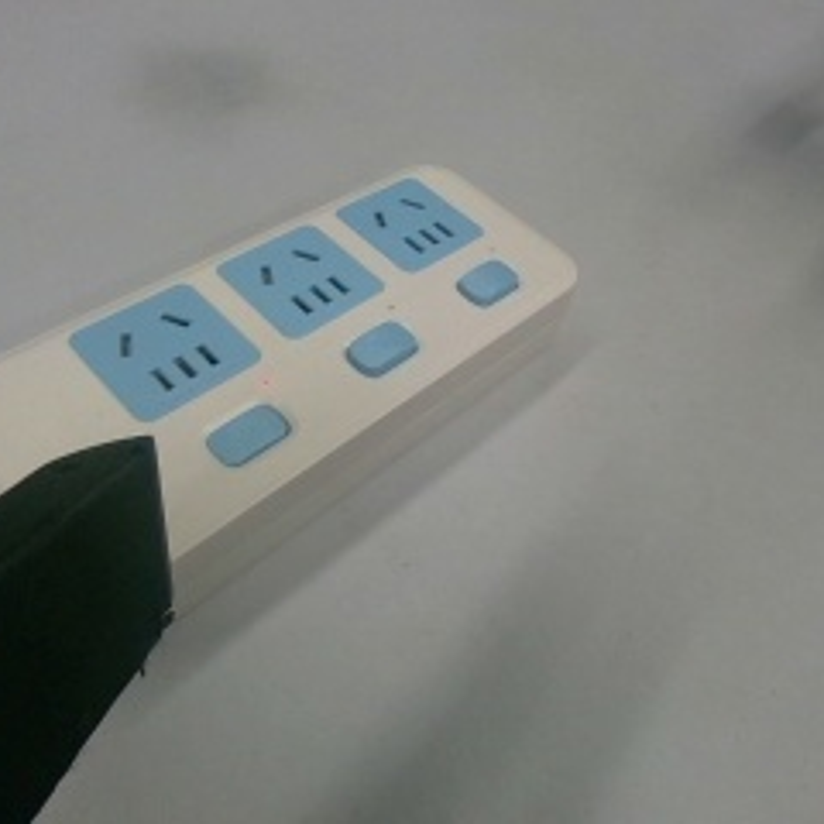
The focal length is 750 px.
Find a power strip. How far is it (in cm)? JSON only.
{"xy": [296, 355], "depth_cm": 18.9}
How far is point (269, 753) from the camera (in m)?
0.16
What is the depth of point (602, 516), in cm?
21.1
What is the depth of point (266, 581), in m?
0.18
